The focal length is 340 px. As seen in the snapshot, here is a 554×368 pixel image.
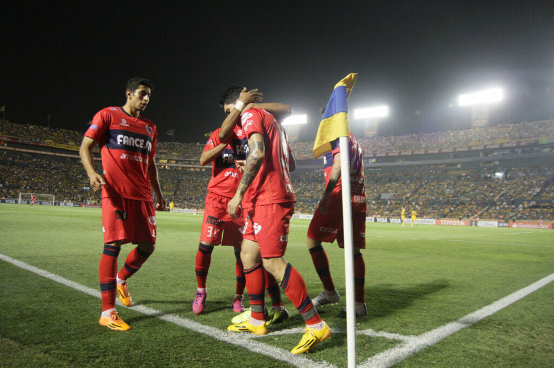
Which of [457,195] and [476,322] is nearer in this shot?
[476,322]

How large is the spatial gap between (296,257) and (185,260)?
2.52 meters

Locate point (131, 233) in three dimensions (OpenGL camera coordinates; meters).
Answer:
(-1.42, -0.48, -3.29)

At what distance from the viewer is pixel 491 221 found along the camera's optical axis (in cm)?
2981

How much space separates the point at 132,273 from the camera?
365 centimetres

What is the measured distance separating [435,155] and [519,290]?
51.3m

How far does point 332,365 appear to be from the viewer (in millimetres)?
2195

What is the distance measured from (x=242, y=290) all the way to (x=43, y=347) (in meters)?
1.80

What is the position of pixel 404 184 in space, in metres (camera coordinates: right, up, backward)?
(18.34, -0.04, -48.59)

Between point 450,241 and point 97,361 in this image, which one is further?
point 450,241

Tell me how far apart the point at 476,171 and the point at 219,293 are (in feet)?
165

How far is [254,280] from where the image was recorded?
9.62 feet

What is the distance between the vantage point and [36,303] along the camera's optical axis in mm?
3258

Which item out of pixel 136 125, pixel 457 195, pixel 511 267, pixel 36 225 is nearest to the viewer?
pixel 136 125

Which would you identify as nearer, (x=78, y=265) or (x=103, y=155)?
(x=103, y=155)

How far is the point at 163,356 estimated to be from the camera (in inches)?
88.1

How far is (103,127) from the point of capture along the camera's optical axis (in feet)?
10.9

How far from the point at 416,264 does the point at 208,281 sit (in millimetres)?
4498

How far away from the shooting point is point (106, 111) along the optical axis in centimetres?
337

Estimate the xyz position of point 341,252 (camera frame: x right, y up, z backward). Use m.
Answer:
(1.72, -1.82, -8.97)

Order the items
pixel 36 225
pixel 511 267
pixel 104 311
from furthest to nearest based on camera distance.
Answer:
pixel 36 225 → pixel 511 267 → pixel 104 311

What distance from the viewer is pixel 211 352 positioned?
233 centimetres

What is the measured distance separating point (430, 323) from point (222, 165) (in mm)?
2708
